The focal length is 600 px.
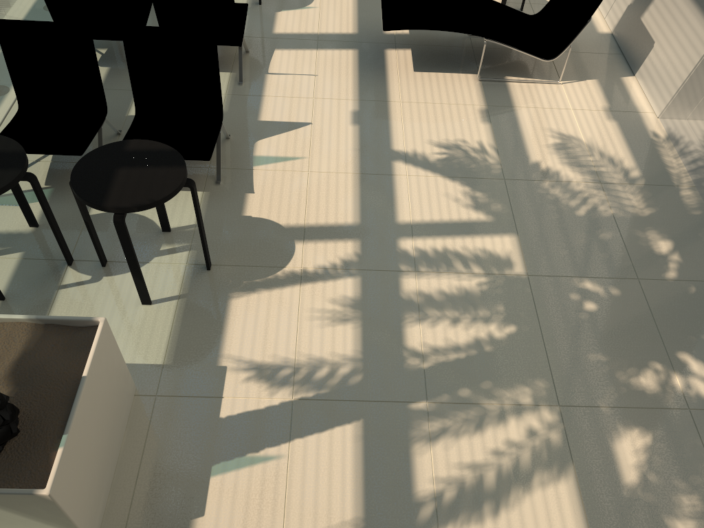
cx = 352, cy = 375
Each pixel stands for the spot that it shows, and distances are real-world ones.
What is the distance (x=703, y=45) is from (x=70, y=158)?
5.51 meters

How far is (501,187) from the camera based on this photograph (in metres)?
4.97

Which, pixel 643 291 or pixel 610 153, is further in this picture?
pixel 610 153

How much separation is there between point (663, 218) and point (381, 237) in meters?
2.31

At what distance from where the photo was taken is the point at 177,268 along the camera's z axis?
4.25 meters

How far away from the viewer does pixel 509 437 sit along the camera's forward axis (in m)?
3.55

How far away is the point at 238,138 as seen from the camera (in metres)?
5.21

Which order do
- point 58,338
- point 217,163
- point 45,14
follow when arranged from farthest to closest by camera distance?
point 45,14 > point 217,163 > point 58,338

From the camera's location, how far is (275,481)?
10.9ft

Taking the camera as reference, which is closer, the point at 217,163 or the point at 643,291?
the point at 643,291

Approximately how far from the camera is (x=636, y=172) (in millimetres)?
5171

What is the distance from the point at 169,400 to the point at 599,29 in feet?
21.1

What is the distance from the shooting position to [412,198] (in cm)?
483

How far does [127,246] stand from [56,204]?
1.44 meters

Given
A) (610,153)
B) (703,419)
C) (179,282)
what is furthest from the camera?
(610,153)

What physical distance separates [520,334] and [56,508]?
9.62 feet

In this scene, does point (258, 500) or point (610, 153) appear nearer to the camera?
point (258, 500)

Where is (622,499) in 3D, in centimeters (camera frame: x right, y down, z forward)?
(151, 69, 335)

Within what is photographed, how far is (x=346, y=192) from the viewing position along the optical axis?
15.9 ft

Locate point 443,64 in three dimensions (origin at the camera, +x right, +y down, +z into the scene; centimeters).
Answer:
(94, -318, 612)

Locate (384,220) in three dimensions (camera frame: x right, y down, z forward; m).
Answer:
(0.25, -1.21, 4.66)

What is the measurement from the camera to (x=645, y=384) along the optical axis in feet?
12.6

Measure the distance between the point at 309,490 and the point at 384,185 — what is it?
277cm
